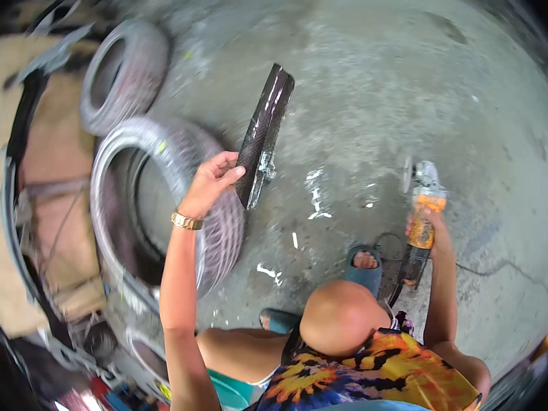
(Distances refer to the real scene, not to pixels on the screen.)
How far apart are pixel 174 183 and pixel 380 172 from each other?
0.56 meters

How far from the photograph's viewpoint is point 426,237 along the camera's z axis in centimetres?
33.4

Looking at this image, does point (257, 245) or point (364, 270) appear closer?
point (364, 270)

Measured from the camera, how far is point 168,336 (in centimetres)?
28.6

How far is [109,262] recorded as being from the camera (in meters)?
0.65

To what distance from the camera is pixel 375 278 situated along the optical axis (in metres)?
0.55

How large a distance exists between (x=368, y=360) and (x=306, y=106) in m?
0.62

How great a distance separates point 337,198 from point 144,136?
58.0 cm

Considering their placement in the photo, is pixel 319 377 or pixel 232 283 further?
pixel 232 283

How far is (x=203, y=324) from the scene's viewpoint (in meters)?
0.86

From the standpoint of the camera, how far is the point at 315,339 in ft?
0.84

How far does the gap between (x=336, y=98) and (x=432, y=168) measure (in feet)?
1.16

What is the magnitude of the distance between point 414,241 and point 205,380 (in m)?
0.45

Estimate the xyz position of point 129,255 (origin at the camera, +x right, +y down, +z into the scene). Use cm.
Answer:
(-68.1, 24.1, 80.9)

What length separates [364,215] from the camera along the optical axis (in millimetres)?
591

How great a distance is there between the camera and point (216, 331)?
432 millimetres

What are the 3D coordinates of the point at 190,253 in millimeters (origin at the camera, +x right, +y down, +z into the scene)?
(-144, 83, 338)

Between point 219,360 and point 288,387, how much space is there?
0.26 m

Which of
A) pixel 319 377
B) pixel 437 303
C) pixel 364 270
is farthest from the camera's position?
pixel 364 270

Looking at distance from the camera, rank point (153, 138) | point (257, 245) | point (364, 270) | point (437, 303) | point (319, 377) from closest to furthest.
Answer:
1. point (319, 377)
2. point (437, 303)
3. point (153, 138)
4. point (364, 270)
5. point (257, 245)

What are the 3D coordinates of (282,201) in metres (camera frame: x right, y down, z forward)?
(0.028, -0.012, 0.651)

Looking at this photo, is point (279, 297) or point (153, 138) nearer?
point (153, 138)

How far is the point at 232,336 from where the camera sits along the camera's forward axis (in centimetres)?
43.8
